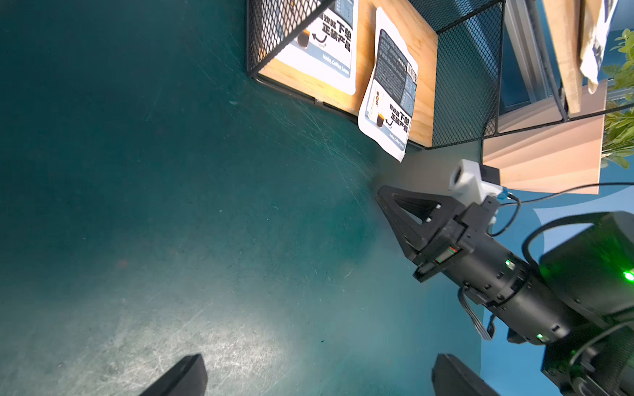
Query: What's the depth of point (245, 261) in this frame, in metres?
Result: 0.192
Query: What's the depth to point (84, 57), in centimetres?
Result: 13.5
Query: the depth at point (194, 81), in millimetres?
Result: 169
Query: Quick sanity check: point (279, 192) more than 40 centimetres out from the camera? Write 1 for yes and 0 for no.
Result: 0
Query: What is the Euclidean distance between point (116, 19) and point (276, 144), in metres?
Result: 0.114
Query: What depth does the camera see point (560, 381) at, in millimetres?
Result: 185
